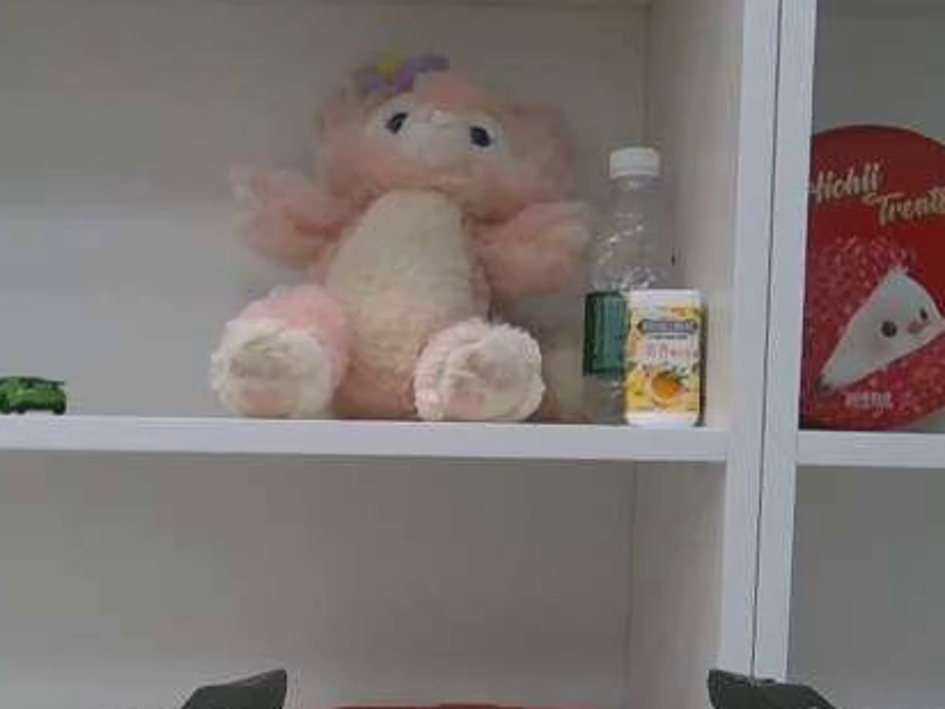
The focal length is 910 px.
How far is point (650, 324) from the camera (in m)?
0.529
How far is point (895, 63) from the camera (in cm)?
70.8
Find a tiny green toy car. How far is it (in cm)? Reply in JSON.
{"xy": [14, 393], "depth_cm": 56.9}
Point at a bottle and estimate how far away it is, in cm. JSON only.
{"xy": [629, 251], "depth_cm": 58.2}
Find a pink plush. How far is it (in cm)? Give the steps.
Pixel: (436, 214)
Opposite edges: (245, 223), (576, 268)
Size in the image = sqrt((576 - 245)^2 + (268 - 223)^2) = 334 px
Actual size ≈ 22.4 cm
Depth = focal length * actual size / size in the image = 910 * 22.4 / 334 = 61.0 cm
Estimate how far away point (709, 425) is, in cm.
52.5
